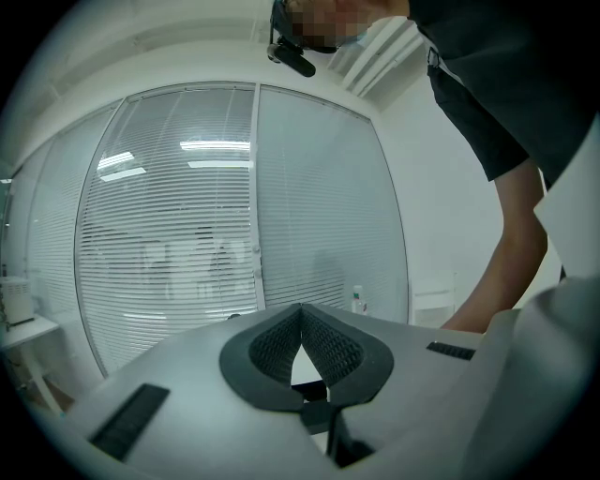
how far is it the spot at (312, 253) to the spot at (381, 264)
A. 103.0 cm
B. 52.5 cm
B
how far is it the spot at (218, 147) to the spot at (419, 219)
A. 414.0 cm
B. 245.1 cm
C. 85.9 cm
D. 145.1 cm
D
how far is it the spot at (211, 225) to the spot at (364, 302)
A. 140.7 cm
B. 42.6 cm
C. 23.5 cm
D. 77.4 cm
D
